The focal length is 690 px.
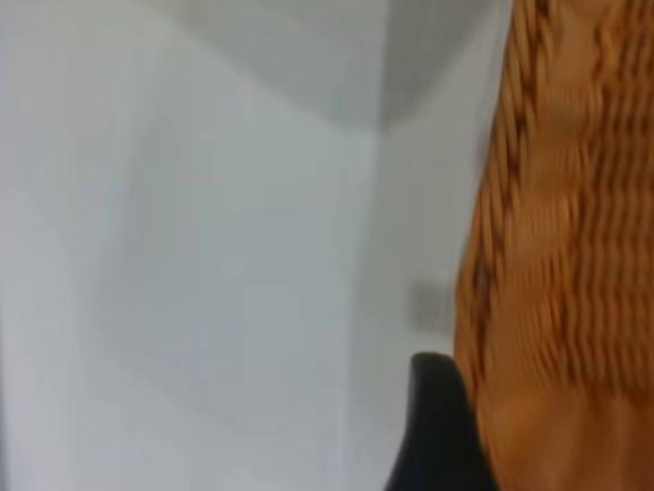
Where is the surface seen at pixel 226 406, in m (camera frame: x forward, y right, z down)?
(0.383, -0.055, 0.089)

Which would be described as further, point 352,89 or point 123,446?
point 123,446

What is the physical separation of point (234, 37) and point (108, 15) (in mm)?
77

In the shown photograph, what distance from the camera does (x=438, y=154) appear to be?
1.011 feet

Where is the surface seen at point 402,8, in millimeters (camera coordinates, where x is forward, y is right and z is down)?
(304, 33, -103)

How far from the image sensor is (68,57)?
1.249ft

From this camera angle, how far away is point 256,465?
1.253 feet

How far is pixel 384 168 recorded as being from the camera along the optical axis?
0.321 metres

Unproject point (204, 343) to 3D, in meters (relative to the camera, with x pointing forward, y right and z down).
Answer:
(0.381, -0.067, 0.054)

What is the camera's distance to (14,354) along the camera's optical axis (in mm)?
435

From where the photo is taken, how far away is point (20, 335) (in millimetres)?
429

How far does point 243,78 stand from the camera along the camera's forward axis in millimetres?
343

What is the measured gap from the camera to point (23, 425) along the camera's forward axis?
1.452 feet

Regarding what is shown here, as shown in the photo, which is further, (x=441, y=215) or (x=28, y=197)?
(x=28, y=197)

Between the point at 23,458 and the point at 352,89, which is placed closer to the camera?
the point at 352,89

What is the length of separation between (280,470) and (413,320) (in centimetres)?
11.8

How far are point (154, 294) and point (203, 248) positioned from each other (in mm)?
43

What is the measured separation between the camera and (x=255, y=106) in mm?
343

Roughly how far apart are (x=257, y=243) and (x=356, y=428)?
10.9 centimetres

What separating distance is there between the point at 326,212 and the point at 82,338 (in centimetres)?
17.5

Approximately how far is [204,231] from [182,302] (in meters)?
0.043
